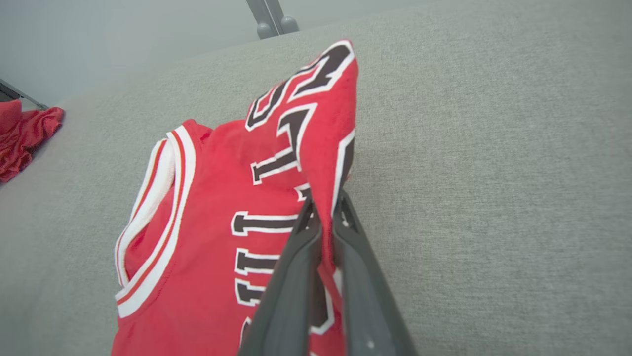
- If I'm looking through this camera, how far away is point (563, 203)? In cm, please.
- Approximately 14.6 cm
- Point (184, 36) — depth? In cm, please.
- Approximately 67.3 cm
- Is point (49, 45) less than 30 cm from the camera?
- No
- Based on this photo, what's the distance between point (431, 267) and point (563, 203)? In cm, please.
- Approximately 9.2 cm
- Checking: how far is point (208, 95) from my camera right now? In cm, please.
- Approximately 30.1 cm
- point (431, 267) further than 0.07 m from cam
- Yes
